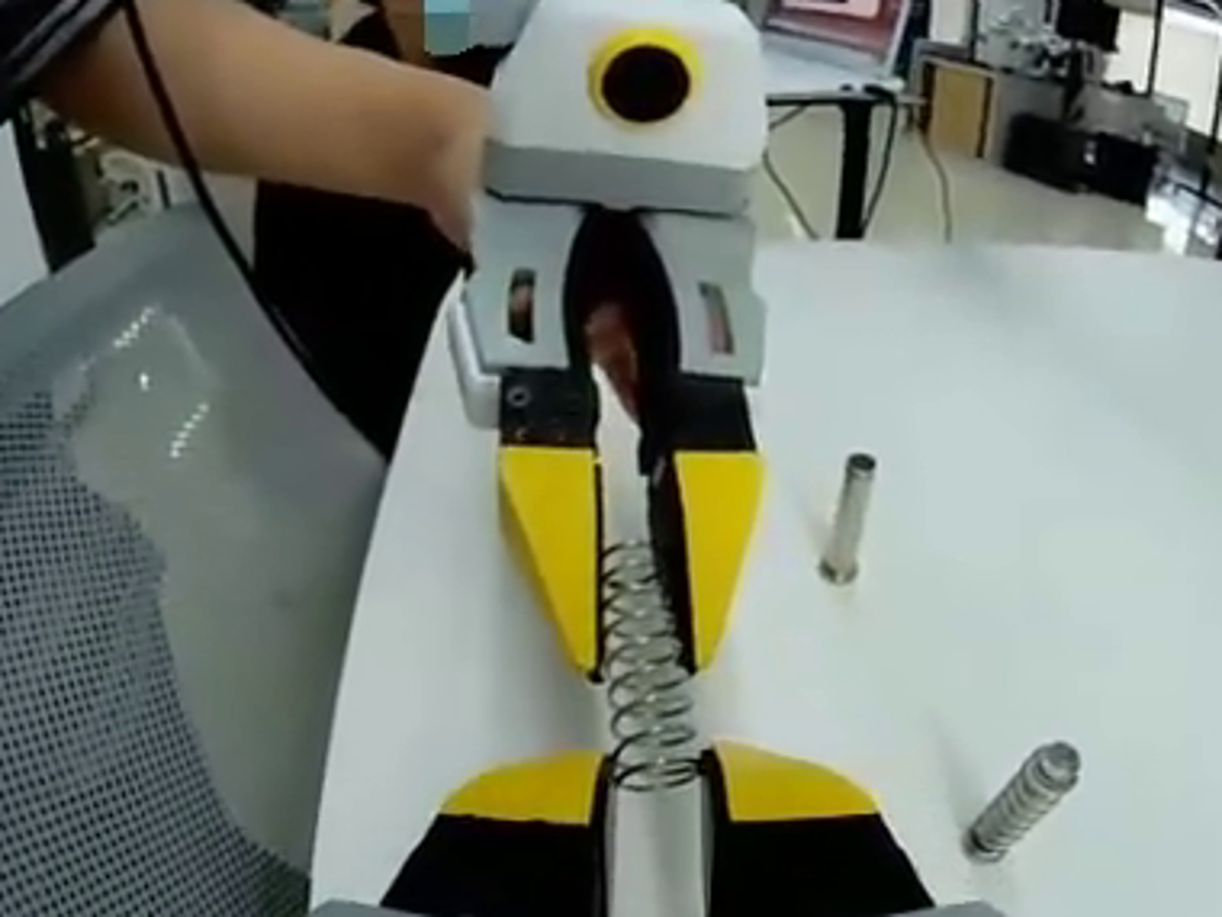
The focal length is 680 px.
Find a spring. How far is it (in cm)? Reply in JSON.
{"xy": [647, 674], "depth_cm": 13.3}
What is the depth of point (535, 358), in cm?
16.1
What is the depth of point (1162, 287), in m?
0.548
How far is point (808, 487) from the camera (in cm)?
32.1
